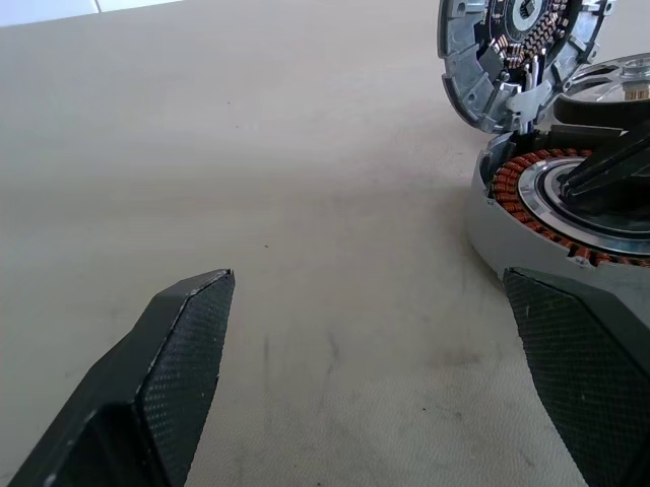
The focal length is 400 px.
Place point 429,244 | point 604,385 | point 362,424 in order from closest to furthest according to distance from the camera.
point 604,385
point 362,424
point 429,244

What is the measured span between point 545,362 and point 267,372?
0.063 meters

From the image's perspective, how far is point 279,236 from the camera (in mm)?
138

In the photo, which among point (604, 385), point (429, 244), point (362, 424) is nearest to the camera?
point (604, 385)

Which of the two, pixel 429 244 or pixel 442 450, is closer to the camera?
pixel 442 450

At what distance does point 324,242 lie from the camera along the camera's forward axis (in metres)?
0.135

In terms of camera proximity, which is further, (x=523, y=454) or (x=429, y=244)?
(x=429, y=244)

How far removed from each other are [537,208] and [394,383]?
67 millimetres

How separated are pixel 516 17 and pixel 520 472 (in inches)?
4.66

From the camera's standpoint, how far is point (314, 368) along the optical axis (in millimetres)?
102

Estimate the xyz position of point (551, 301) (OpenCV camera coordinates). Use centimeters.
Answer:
(4.4, 1.1, 7.7)

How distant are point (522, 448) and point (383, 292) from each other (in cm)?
5.2

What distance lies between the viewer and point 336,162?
17.0cm

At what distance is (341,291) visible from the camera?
4.72 inches

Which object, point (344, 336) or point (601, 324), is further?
point (344, 336)

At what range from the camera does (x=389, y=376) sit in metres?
0.101

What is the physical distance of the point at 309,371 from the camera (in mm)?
101

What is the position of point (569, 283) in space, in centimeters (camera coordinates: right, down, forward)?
(4.8, 0.7, 7.7)

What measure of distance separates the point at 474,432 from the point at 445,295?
0.133ft

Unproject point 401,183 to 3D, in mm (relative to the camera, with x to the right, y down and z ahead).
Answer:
(30, -25, 158)

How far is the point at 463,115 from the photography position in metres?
0.120

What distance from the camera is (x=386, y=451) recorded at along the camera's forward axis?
8.9 cm
